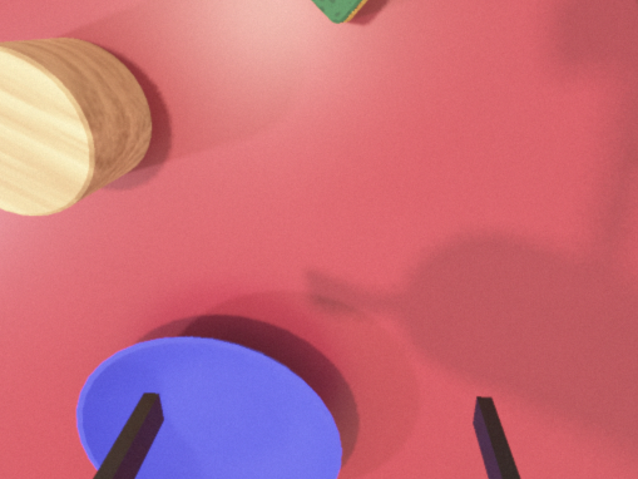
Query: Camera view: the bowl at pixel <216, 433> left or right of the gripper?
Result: left
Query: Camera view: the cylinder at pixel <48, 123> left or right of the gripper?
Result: left
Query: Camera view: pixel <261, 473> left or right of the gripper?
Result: left
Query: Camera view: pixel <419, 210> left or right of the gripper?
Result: right
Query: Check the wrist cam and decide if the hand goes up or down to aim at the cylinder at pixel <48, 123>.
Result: up
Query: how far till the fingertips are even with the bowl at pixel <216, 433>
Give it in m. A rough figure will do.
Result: 0.11
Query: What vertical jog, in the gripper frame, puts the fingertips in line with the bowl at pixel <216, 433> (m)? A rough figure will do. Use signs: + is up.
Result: -0.12
